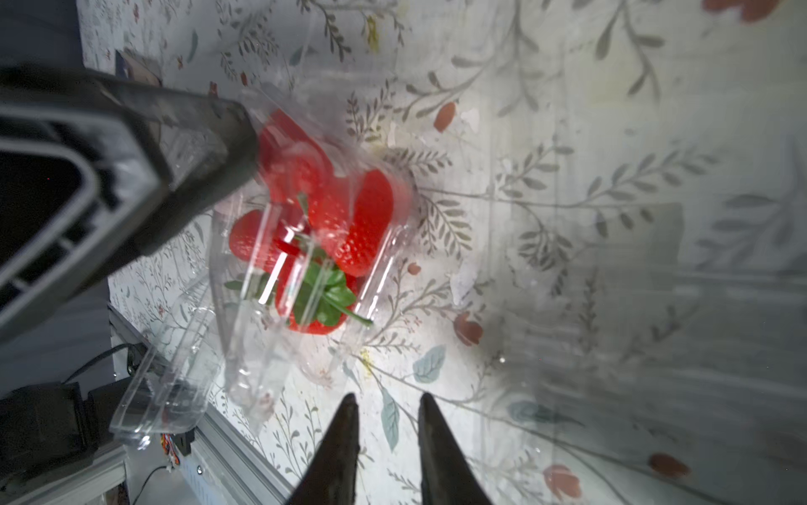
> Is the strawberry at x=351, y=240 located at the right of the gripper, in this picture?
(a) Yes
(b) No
(b) No
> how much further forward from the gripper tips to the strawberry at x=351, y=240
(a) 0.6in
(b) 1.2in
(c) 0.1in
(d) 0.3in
(b) 1.2in
